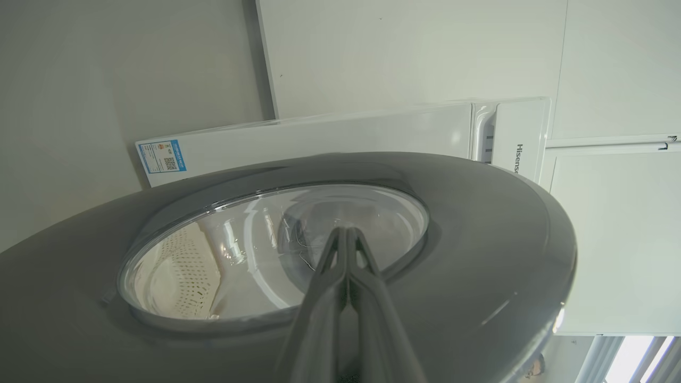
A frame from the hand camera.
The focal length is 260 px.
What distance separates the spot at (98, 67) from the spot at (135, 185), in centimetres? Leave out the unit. 23.6
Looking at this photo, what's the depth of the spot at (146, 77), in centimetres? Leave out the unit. 57.4
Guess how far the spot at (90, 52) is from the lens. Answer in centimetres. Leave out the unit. 46.7
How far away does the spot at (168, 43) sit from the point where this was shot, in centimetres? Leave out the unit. 63.9
